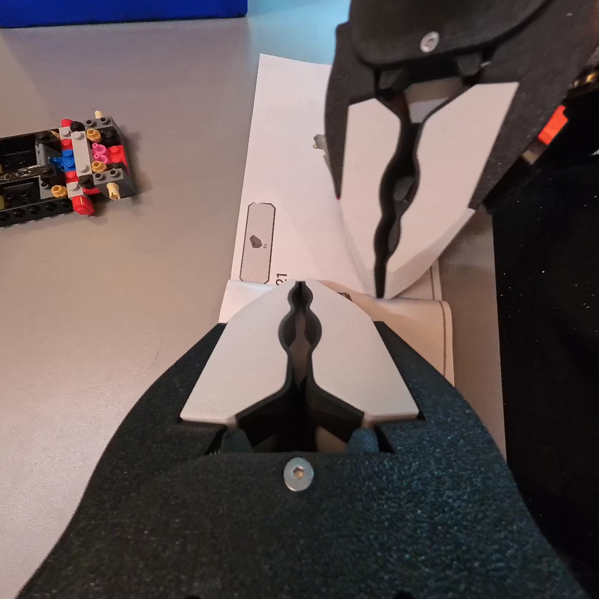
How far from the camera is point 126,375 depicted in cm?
13.1

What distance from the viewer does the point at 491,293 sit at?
157mm

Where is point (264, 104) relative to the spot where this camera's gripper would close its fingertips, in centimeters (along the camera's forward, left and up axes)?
(4.1, 2.6, 13.5)

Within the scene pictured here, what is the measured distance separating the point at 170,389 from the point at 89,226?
0.451 feet

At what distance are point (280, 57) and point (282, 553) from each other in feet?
0.92

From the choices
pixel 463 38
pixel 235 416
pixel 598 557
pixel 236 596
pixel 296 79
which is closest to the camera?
pixel 236 596

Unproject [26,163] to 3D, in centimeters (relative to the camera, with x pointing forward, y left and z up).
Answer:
(15.6, 17.0, 8.4)

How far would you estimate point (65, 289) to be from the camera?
140mm

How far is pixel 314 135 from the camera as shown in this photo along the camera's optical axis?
0.592 feet

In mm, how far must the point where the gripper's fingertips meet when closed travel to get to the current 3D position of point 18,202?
173

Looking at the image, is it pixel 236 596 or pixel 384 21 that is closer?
pixel 236 596

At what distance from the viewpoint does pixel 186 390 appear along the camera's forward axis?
0.234 ft

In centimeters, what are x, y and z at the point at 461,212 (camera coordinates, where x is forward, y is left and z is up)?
(10.1, -6.5, 3.5)

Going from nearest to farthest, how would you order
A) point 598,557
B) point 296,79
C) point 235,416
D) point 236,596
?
point 236,596 < point 235,416 < point 598,557 < point 296,79

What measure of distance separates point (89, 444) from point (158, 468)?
0.10 meters

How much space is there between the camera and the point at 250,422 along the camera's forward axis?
0.07m

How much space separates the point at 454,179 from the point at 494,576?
0.373ft

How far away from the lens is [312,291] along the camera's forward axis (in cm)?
11.5

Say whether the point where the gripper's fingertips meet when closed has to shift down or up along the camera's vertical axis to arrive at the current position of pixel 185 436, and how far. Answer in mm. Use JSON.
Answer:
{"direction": "down", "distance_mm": 41}

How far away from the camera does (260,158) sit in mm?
172

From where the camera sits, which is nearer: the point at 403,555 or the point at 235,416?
the point at 403,555

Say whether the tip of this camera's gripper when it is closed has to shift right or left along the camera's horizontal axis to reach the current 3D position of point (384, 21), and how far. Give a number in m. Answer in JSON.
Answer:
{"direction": "right", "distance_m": 0.033}

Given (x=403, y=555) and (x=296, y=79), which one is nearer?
(x=403, y=555)

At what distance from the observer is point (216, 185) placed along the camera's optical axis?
165mm

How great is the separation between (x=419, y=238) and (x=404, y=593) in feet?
0.36

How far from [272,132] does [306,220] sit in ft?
0.24

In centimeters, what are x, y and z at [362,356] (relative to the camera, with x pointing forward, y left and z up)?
(8.1, -2.0, -1.8)
